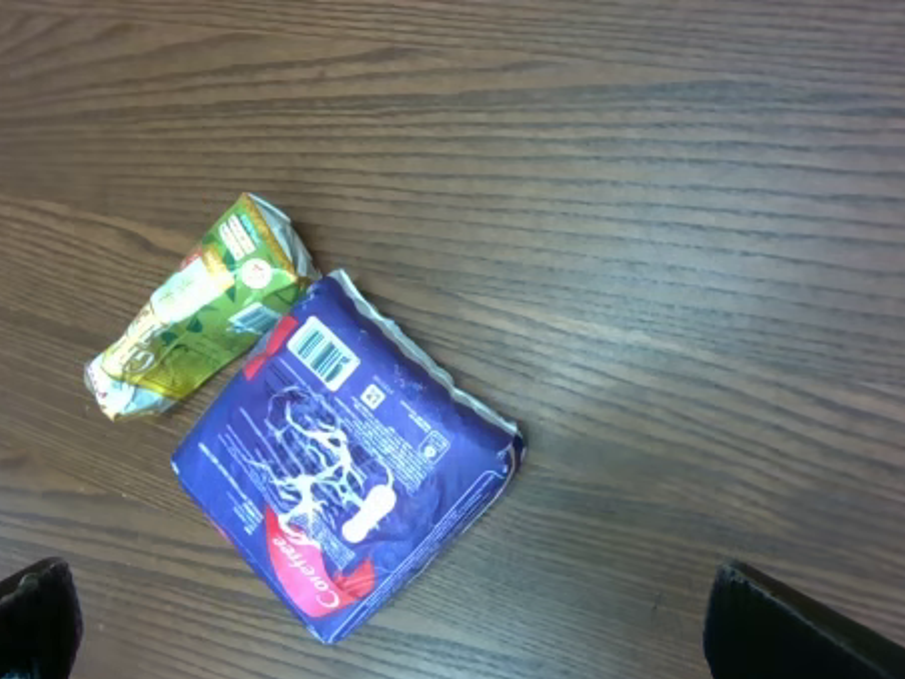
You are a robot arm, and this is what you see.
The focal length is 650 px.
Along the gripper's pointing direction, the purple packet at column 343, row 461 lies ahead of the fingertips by 166 mm.
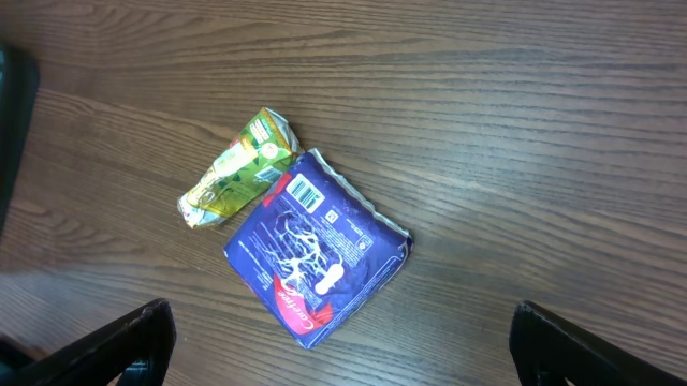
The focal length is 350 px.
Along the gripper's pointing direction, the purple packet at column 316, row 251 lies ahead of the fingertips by 165 mm.
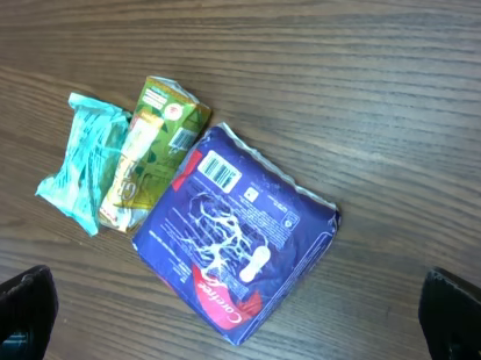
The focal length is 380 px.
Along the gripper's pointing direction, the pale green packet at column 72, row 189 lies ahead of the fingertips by 236 mm.
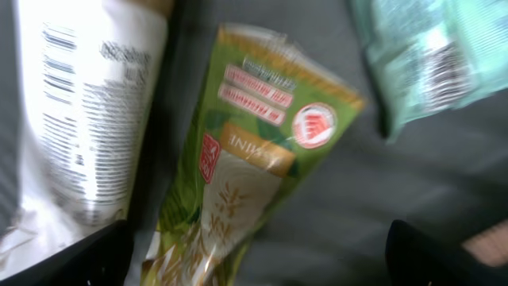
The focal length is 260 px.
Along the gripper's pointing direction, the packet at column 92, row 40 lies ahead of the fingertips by 17 mm.
